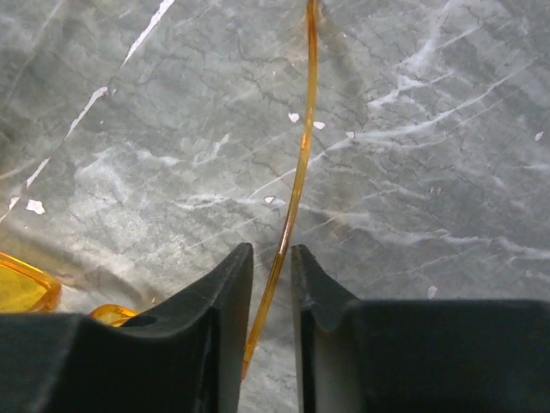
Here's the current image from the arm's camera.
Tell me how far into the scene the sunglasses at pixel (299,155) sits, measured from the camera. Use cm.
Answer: around 15.4 centimetres
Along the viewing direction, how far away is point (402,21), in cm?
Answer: around 14.4 centimetres
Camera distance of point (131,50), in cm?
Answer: around 15.6 centimetres
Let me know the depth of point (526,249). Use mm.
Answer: around 149 millimetres
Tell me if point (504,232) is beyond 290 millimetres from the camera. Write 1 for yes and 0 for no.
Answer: 0
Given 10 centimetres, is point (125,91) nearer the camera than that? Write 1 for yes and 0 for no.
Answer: 0
